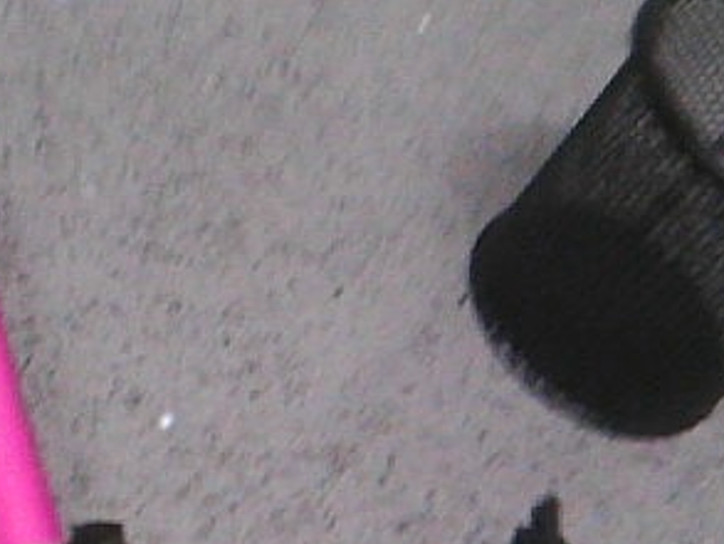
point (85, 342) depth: 28.8cm.
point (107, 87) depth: 33.5cm.
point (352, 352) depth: 31.6cm.
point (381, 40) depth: 39.2cm.
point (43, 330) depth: 28.5cm.
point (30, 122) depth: 31.8cm.
